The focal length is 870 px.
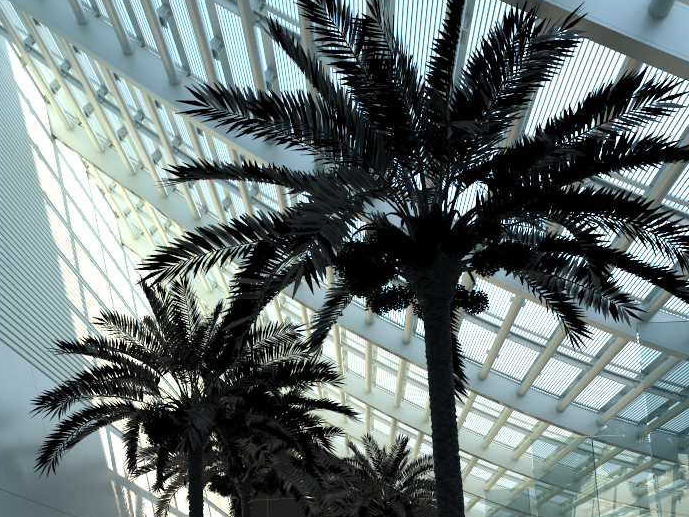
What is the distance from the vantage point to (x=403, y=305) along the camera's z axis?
8.73m

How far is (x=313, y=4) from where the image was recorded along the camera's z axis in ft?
25.4

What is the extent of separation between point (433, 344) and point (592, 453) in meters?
1.75

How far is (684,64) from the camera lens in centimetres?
835

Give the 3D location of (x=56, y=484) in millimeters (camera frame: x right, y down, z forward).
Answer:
(-4614, 3571, 13725)

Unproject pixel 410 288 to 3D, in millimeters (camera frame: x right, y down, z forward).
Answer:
(655, 298, 8776)

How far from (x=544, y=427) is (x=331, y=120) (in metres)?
15.3

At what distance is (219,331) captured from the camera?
1351 centimetres

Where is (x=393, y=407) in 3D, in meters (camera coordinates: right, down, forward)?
(1.44, 4.36, 25.58)

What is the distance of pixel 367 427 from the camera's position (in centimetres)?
3015

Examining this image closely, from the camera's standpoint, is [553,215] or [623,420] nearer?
[623,420]

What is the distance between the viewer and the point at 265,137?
15.0 meters

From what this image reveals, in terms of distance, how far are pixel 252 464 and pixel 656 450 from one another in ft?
47.7

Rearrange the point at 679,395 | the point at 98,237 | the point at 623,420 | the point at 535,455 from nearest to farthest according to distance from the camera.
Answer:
the point at 679,395, the point at 623,420, the point at 535,455, the point at 98,237

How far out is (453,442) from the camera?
748 centimetres

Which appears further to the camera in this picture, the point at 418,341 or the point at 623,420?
the point at 418,341

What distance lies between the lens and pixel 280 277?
8671 mm

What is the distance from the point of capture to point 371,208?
14567 millimetres

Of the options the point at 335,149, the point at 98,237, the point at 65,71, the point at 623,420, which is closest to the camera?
the point at 623,420

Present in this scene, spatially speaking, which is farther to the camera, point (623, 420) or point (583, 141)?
point (583, 141)

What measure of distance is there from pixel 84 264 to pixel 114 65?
689cm

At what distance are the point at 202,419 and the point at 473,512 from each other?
26.7m

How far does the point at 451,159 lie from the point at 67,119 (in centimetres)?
1613
